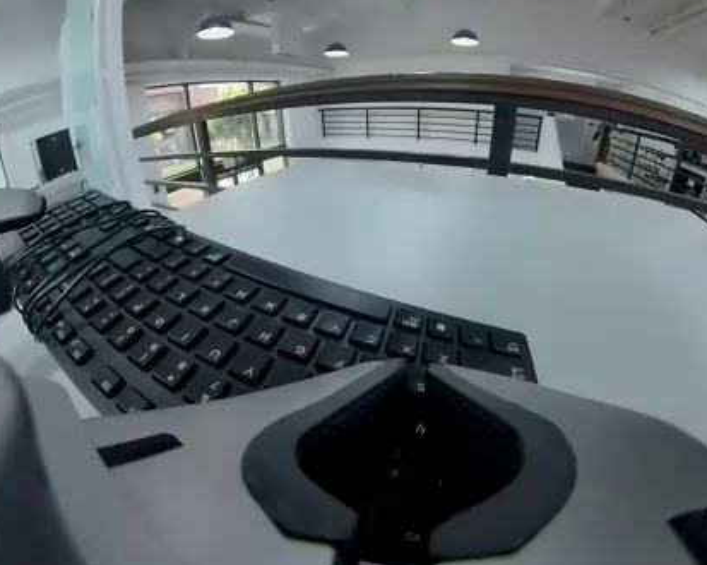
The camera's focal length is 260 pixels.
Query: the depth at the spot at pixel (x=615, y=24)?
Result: 1.4 m
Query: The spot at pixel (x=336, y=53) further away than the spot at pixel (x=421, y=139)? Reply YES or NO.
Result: NO
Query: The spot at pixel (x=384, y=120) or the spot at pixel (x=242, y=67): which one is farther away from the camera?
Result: the spot at pixel (x=384, y=120)
